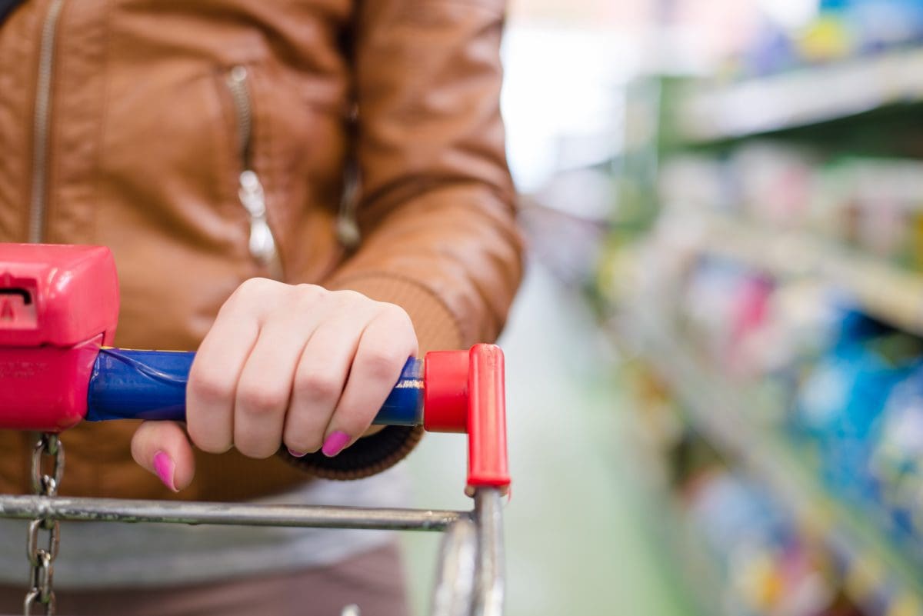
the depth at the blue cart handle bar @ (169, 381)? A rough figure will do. 25 in.
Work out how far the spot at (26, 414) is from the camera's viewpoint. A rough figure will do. 24 in.
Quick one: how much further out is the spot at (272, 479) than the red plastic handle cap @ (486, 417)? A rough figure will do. 12 in.
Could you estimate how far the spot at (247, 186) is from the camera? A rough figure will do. 35 in.
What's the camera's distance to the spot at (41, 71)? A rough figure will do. 33 in.
